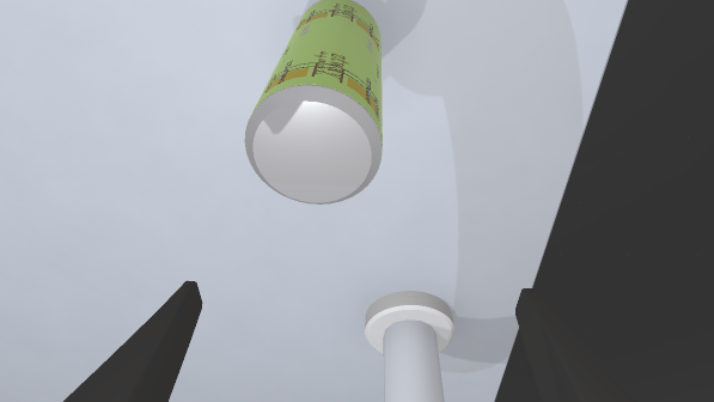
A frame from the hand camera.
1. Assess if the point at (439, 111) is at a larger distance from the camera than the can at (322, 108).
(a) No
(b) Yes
b
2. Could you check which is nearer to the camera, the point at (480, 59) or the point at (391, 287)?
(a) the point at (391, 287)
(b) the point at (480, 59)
b
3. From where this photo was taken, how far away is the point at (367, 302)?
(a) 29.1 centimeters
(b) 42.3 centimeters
b
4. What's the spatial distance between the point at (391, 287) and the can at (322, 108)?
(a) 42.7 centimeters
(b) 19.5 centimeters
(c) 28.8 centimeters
c
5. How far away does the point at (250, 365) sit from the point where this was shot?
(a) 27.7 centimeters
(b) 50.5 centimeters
b
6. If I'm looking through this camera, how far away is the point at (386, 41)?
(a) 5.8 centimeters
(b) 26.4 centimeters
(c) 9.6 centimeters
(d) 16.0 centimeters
b
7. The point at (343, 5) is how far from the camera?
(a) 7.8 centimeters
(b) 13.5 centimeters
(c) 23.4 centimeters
c
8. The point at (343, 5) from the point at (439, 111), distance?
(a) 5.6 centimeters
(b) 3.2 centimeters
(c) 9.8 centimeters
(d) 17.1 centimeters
c
